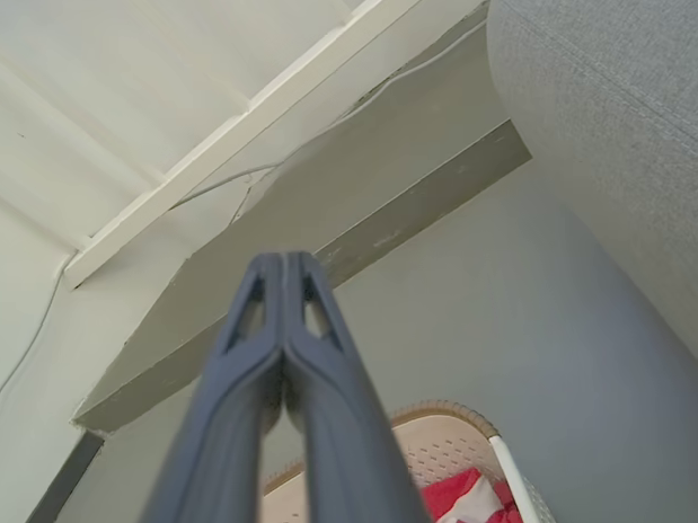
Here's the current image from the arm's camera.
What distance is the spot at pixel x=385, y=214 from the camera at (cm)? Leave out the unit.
76.5
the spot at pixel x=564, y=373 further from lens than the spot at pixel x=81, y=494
No
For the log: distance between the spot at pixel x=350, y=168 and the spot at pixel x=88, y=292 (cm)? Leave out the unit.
51.6
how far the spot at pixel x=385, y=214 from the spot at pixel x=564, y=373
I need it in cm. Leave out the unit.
30.7
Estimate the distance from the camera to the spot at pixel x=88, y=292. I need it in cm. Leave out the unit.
94.3
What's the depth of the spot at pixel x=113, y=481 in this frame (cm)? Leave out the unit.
89.8
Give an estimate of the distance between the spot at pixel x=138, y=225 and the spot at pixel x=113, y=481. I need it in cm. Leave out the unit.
43.2
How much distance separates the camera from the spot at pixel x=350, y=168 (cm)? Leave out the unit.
86.3
